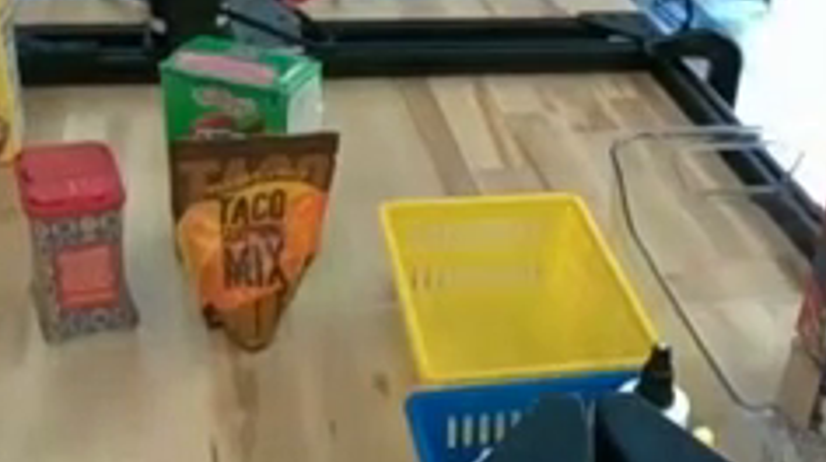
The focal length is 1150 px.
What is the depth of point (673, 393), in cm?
50.3
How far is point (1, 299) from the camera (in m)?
0.603
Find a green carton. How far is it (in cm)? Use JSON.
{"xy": [243, 89], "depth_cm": 57.4}
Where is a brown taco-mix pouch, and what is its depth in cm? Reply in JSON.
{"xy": [250, 183], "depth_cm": 54.5}
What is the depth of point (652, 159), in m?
0.804
